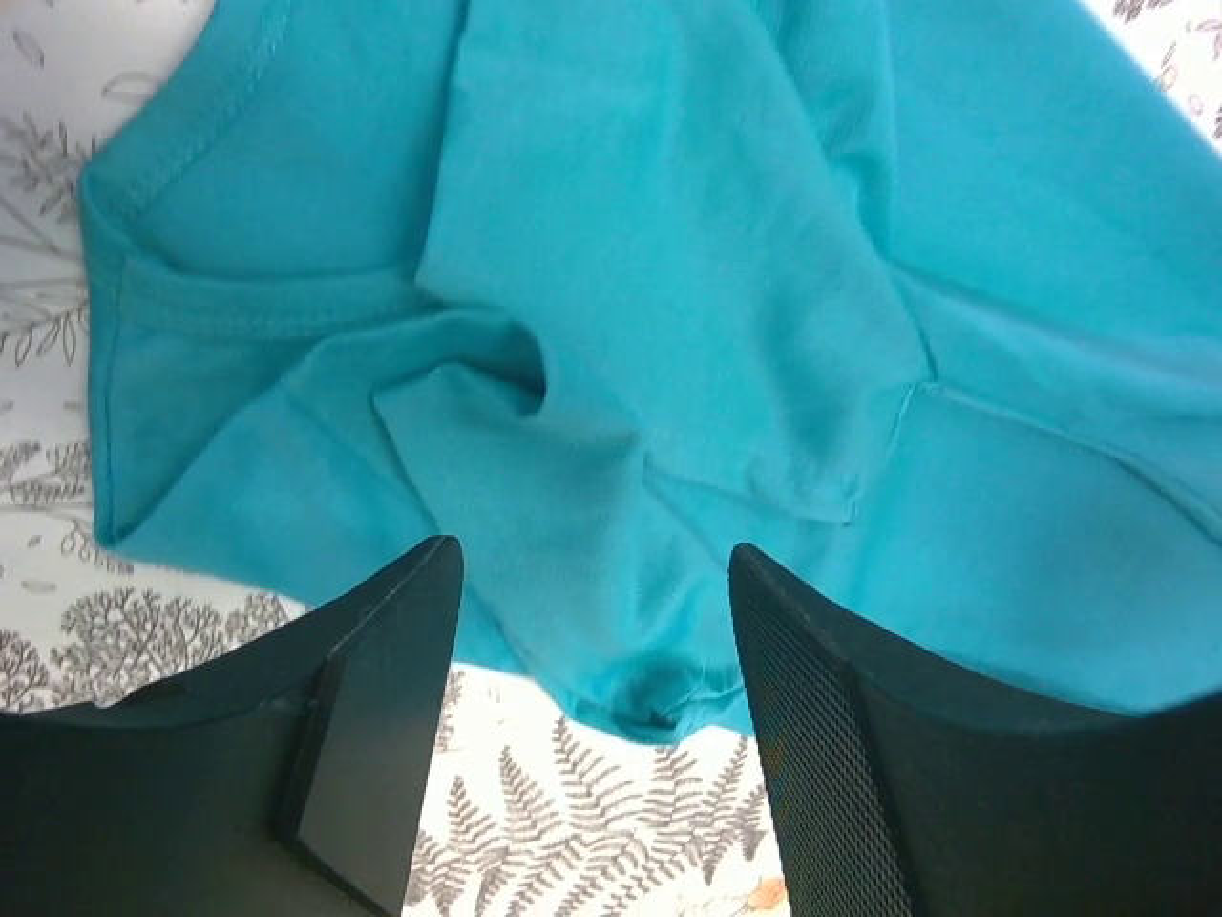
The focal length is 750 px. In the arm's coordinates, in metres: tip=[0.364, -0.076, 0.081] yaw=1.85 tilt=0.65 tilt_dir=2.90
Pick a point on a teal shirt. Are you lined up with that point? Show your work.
Teal shirt: pixel (608, 291)
Going straight down, the gripper lands at: (537, 494)
Error right in the picture ≈ 0.022 m
Error up in the picture ≈ 0.047 m
Picture right, in the arm's axes = (cos(yaw), sin(yaw)) = (cos(1.85), sin(1.85)) = (-0.276, 0.961)
Picture up, in the arm's axes = (-sin(yaw), cos(yaw)) = (-0.961, -0.276)
Move = error right * picture right + error up * picture up = 0.022 * (-0.276, 0.961) + 0.047 * (-0.961, -0.276) = (-0.051, 0.008) m
Goal = tip + move = (0.364, -0.076) + (-0.051, 0.008) = (0.313, -0.068) m
Distance to move = sqrt((-0.051)^2 + 0.008^2) = 0.052 m
Lined up (within 0.02 m)? 0.052 >= 0.02, so no
